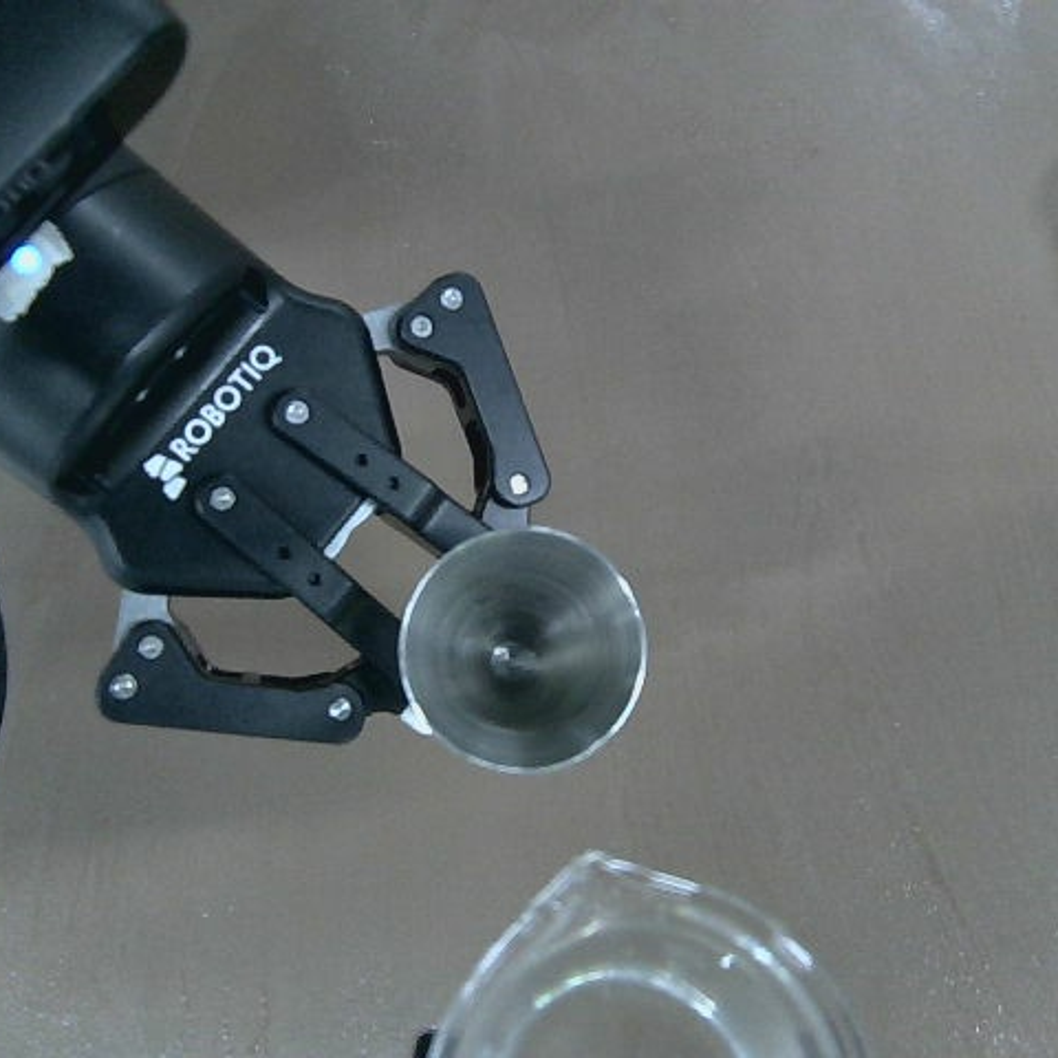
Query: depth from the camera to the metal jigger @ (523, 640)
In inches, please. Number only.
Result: 9.0
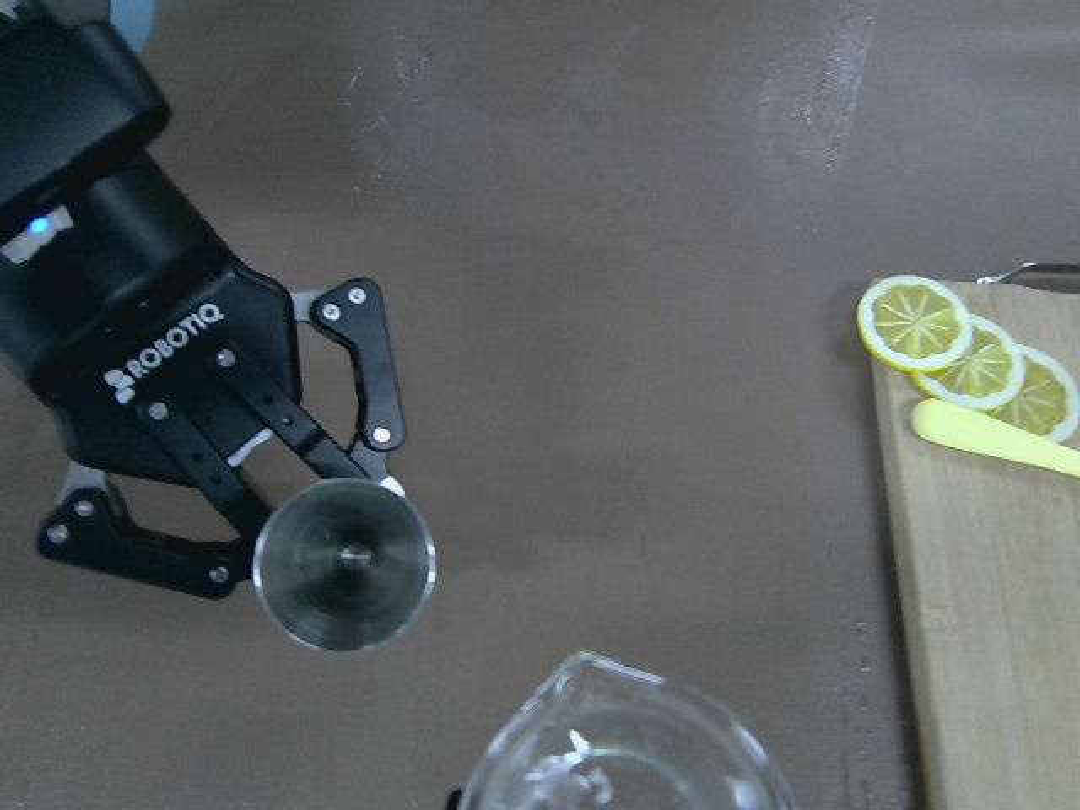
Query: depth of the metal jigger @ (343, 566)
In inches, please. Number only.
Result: 9.7
